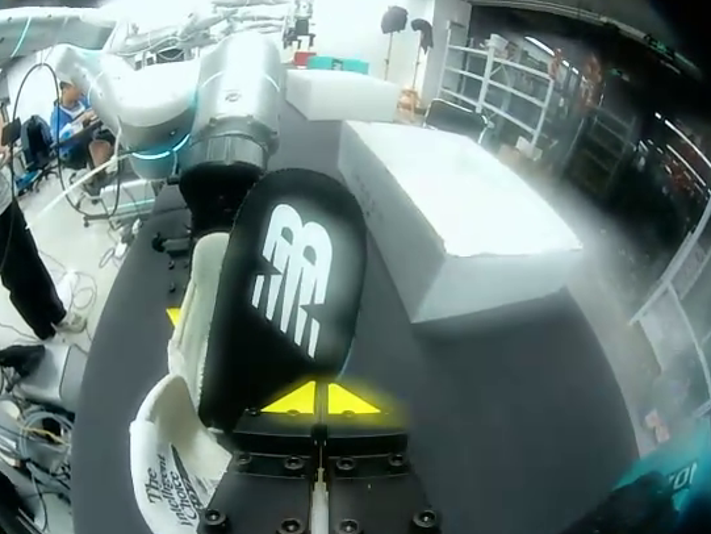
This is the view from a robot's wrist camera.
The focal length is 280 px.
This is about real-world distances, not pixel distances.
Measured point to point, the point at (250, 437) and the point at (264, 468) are 1.1 centimetres apart.
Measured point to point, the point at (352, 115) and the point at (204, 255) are 83.0 centimetres apart.
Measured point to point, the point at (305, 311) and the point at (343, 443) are 6.0 centimetres apart.
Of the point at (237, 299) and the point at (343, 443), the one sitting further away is the point at (237, 299).
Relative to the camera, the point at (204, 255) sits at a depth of 16.1 centimetres.
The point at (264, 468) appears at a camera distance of 6.2 centimetres.
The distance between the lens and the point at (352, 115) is 82.1 centimetres.
